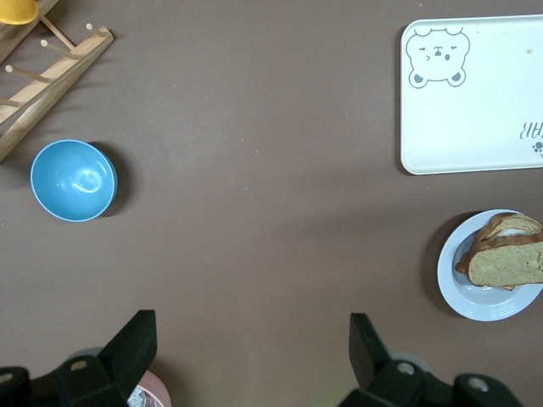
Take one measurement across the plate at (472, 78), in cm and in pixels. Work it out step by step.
Actual size ≈ 26.8 cm
Edge pixels: (471, 18), (471, 170)
Apparent size = 170 - 18 = 152 px
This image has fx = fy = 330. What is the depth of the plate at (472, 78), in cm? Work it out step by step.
Depth = focal length · actual size / apparent size = 330 · 26.8 / 152 = 58.2 cm
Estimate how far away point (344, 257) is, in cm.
63.2
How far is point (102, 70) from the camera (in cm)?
56.0
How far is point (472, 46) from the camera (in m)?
0.580
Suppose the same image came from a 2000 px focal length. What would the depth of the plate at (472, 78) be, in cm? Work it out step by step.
Depth = focal length · actual size / apparent size = 2000 · 26.8 / 152 = 352.6 cm
